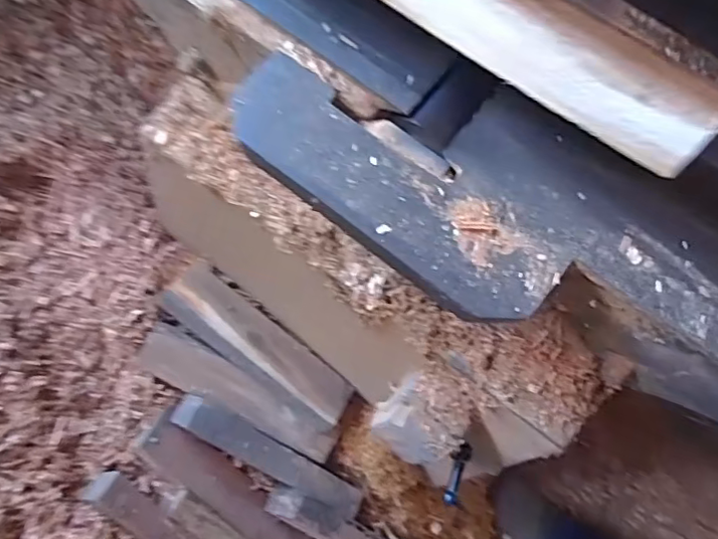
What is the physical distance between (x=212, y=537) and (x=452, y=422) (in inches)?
14.21

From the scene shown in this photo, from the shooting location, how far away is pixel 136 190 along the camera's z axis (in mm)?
786

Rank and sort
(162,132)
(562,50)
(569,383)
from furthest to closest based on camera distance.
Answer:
(162,132) > (569,383) > (562,50)

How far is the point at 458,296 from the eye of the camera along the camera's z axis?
1.190 feet

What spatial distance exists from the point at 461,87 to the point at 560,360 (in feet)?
0.79

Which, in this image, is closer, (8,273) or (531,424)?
(531,424)

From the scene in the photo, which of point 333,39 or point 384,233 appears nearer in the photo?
point 384,233

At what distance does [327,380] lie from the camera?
2.492 ft

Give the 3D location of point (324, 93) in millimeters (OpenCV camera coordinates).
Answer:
(-24, -124, 393)

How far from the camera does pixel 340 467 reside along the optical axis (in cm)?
81.1

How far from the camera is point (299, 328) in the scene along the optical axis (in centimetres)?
76.9

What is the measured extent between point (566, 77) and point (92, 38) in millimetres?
794

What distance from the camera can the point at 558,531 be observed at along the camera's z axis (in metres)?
1.08

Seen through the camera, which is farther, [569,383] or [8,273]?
[8,273]

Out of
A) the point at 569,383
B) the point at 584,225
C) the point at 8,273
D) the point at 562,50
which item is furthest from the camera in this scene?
the point at 8,273

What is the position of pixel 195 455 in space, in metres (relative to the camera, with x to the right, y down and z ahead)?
(-0.210, 0.237, 0.734)

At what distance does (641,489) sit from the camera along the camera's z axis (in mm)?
1194

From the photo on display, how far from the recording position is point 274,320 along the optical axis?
0.76 meters

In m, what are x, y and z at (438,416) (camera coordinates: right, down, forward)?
(0.074, 0.138, 0.554)

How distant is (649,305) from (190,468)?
22.72 inches

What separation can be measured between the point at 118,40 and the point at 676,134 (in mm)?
840

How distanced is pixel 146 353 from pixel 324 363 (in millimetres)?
229

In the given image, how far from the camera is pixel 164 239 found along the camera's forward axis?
75.0 centimetres
